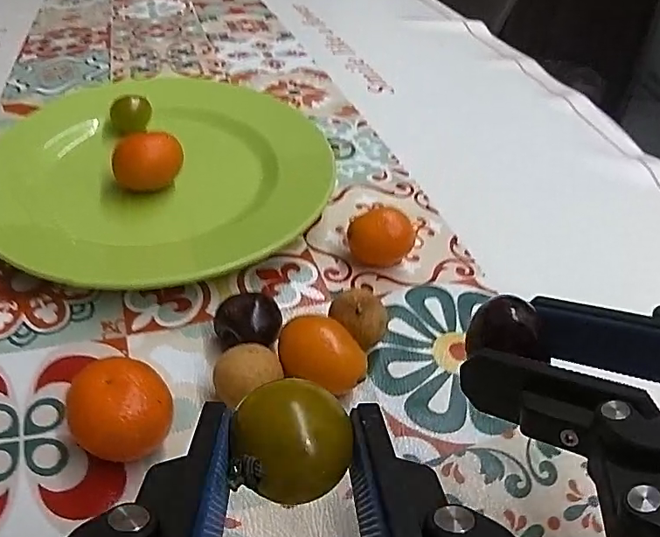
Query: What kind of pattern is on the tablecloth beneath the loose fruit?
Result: It has a colourful pattern of decorative tiles with flowers and swirls.
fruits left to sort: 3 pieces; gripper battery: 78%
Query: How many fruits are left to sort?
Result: There are 3 pieces of fruit left to sort.
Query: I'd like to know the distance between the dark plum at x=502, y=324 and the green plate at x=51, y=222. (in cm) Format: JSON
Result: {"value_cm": 23.8}
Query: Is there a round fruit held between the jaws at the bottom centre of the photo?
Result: Yes, a round olive-green fruit is held between those jaws.
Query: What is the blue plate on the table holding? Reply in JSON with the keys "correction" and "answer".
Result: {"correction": "The plate is green, not blue.", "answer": "one small green fruit and one orange fruit"}
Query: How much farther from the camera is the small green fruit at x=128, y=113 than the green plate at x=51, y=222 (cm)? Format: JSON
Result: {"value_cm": 6.4}
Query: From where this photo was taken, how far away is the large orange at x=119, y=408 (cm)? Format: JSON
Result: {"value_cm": 17.0}
